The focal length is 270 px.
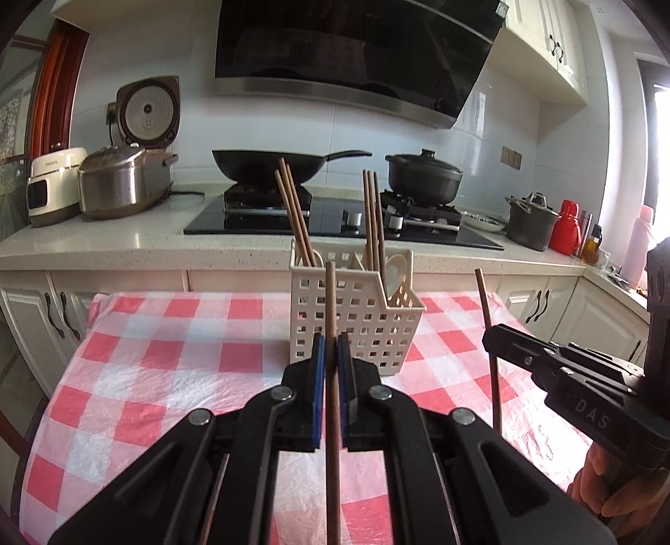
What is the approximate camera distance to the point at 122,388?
0.732 ft

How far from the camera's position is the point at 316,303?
0.262 m

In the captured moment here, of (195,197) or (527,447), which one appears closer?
(527,447)

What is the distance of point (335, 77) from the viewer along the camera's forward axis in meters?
0.716

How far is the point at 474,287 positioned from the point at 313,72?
810 millimetres

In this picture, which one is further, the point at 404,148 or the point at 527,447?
the point at 404,148

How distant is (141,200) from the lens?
1.841 feet

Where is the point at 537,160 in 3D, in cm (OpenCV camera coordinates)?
(120.7, -67.0, 114.8)

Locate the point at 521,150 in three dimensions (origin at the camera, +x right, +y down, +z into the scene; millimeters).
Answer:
(1057, -691, 1122)

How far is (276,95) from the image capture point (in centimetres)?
80.7

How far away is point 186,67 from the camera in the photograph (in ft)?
2.154

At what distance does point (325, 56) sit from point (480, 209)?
104.6 cm

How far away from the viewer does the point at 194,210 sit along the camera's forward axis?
615mm

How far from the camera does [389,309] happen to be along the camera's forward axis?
0.893ft

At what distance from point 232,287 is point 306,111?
2.445ft

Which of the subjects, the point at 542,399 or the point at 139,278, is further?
the point at 139,278

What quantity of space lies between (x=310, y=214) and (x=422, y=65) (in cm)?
68.2
